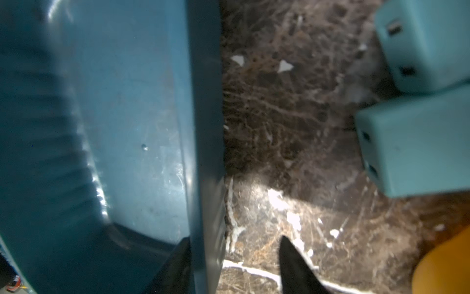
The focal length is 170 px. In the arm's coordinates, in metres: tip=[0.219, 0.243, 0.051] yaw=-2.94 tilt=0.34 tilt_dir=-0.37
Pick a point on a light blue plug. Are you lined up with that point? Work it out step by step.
Light blue plug: at (413, 131)
Where the gripper would land: (247, 203)
Error right in the image ≈ 0.074 m
Error up in the image ≈ 0.063 m
Image right, in the arm's axes = (cos(yaw), sin(yaw)) = (cos(-2.94), sin(-2.94)) = (-0.980, -0.200)
Image up, in the arm's axes = (-sin(yaw), cos(yaw)) = (0.200, -0.980)
Move = error right * image right + error up * image up = 0.074 * (-0.980, -0.200) + 0.063 * (0.200, -0.980) = (-0.060, -0.077) m
New position = tip + move = (0.219, 0.243) + (-0.060, -0.077) = (0.159, 0.166) m
Distance to move = sqrt((-0.060)^2 + (-0.077)^2) = 0.098 m
Lined up (within 0.02 m)? 0.098 >= 0.02, so no
